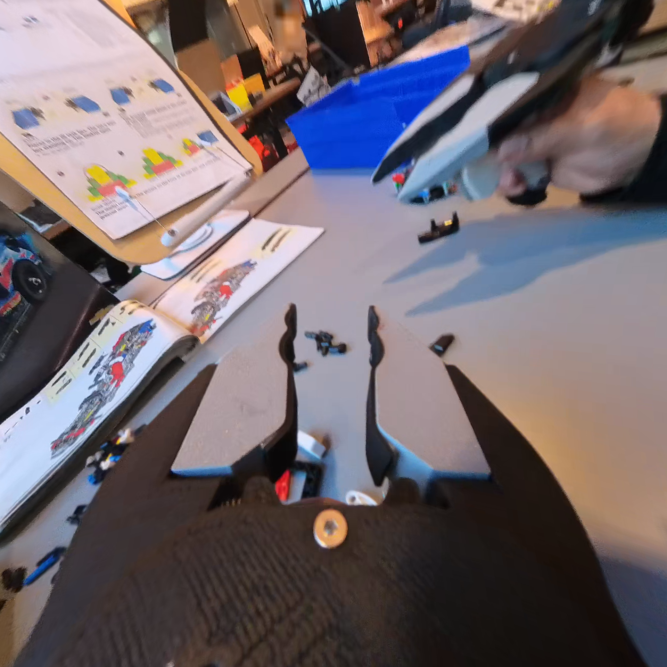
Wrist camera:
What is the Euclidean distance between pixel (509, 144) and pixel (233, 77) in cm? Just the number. 500.8
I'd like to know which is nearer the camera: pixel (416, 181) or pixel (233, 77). pixel (416, 181)
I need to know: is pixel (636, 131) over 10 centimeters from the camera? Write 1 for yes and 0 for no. 1
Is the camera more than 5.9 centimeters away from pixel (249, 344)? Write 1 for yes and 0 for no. 1
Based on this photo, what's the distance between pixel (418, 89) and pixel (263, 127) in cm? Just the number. 182.9
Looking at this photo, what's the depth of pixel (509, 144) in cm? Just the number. 20.0
